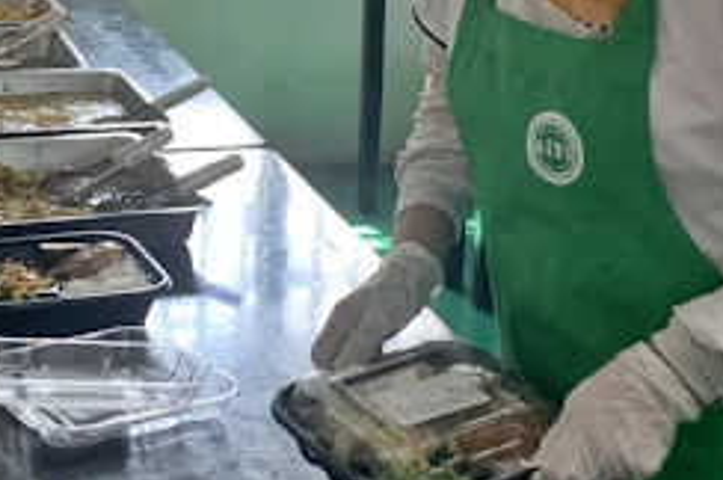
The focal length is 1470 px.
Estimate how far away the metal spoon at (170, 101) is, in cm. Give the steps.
Edge pixels: (123, 121), (208, 77)
True size across the view ≈ 13.4 cm
Apparent size = √((208 - 123)² + (121 - 77)²) = 96 px
Distance from the camera = focal length · true size / apparent size = 1470 · 13.4 / 96 = 205.2 cm
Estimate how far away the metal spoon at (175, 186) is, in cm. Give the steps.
Edge pixels: (103, 210), (243, 157)
True size across the view ≈ 17.4 cm
Apparent size = √((243 - 103)² + (210 - 157)²) = 150 px
Distance from the camera = focal length · true size / apparent size = 1470 · 17.4 / 150 = 170.5 cm
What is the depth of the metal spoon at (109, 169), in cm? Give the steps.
Edge pixels: (50, 192), (173, 137)
True size across the view ≈ 16.3 cm
Apparent size = √((173 - 50)² + (192 - 137)²) = 135 px
Distance from the camera = focal length · true size / apparent size = 1470 · 16.3 / 135 = 177.5 cm
